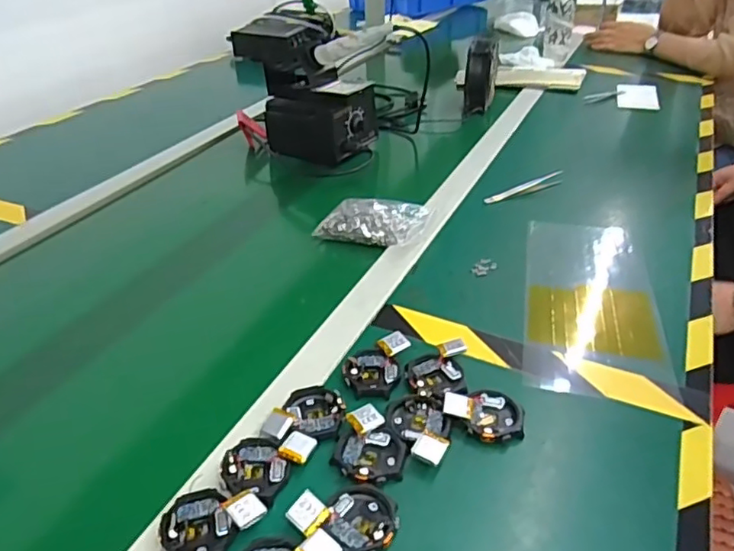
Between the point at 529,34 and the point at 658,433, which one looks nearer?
the point at 658,433

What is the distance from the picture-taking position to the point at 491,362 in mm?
532

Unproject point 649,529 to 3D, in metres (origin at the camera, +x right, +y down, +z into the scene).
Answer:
(0.190, 0.170, 0.398)

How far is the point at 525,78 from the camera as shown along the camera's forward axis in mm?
1301

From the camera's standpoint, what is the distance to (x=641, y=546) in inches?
15.31

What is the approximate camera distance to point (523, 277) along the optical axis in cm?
64.5

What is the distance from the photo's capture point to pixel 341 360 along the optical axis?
0.52 metres

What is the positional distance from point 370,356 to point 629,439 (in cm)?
21.9

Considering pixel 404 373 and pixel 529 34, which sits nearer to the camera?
pixel 404 373

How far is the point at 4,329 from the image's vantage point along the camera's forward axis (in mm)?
760

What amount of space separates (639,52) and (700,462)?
1.33m

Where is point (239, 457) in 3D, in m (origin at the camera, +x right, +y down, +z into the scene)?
(-0.093, 0.133, 0.433)

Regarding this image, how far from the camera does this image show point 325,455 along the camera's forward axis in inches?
17.19

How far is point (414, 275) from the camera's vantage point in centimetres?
65.3

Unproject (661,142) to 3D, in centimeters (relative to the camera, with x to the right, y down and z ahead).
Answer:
(50.5, -22.9, 102.0)

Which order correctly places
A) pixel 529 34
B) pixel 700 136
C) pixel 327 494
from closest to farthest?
1. pixel 327 494
2. pixel 700 136
3. pixel 529 34

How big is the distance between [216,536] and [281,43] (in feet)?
4.37

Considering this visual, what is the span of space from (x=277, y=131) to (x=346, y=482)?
2.220ft

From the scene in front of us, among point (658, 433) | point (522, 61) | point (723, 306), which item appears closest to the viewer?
point (658, 433)

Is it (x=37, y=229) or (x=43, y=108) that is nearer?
(x=37, y=229)

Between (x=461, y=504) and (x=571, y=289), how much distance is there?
28.9cm

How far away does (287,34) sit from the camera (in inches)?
58.06

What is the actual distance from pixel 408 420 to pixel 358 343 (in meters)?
0.10
